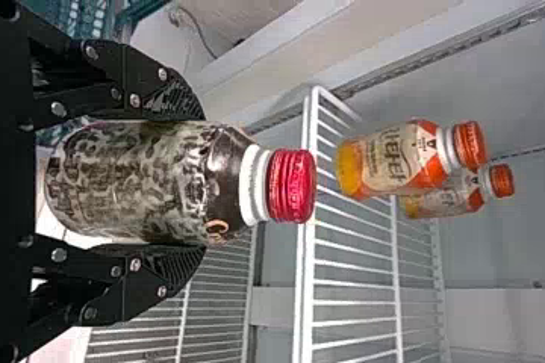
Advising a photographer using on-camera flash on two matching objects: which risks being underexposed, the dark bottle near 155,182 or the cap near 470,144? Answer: the cap
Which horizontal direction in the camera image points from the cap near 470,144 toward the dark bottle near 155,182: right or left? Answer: left
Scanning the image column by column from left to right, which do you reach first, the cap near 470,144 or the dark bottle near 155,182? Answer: the dark bottle
